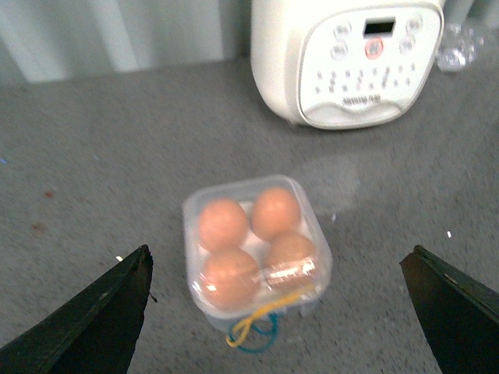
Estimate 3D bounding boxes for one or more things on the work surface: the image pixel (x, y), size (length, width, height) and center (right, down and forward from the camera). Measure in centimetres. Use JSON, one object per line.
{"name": "clear plastic container", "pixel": [228, 286], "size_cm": [9.5, 9.2, 6.5], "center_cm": [0.1, 5.3, 23.9]}

